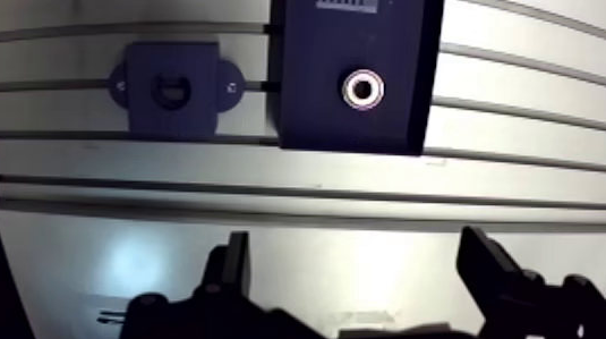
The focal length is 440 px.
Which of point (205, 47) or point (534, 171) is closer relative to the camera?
point (205, 47)

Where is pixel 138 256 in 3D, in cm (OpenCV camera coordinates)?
(-16.7, 8.8, 41.5)

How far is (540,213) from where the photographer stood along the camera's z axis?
44.4 cm

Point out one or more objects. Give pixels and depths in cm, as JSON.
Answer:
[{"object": "eared housing", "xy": [172, 91], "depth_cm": 34.5}, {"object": "dark rectangular tray", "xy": [305, 115], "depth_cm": 37.5}, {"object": "bearing", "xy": [363, 87], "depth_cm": 36.3}, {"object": "slotted table", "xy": [538, 109], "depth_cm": 39.0}]

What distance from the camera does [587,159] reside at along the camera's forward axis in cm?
41.8

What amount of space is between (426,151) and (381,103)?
0.072 meters

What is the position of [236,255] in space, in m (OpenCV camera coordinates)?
(-0.022, 0.029, 0.141)

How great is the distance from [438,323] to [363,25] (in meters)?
0.352

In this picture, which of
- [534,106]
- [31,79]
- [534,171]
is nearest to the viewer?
[31,79]

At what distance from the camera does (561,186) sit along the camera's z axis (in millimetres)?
430

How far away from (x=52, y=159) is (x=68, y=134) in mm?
33

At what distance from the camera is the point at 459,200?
1.419ft

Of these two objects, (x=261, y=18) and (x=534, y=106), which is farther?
(x=534, y=106)

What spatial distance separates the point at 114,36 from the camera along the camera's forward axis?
1.108ft

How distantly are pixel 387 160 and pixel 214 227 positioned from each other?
0.176m

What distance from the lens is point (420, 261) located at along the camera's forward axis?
442mm

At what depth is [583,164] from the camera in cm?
42.5

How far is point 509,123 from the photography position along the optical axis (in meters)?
0.395
